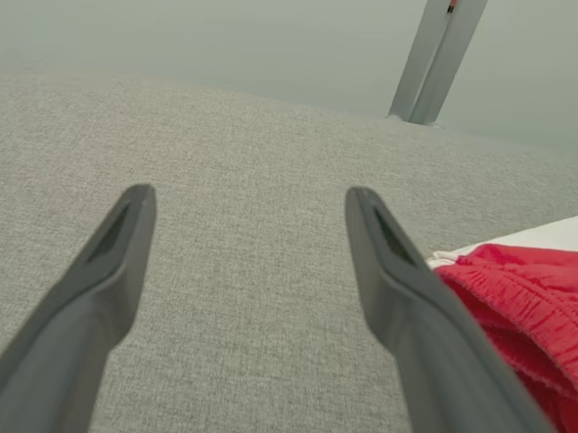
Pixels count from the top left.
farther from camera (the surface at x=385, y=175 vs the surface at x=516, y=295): The surface at x=385, y=175.
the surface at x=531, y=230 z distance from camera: 302 millimeters.
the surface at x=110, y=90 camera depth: 392 millimeters.
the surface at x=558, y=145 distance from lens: 789 millimeters.
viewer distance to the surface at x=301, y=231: 280 millimeters.
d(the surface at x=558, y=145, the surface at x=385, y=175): 573 millimeters.
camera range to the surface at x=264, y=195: 301 millimeters.
